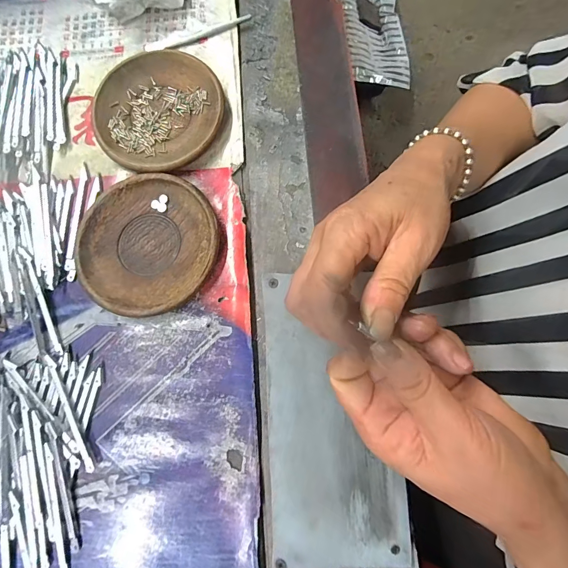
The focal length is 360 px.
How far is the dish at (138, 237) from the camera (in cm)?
29.6
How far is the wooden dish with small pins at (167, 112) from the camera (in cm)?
32.1
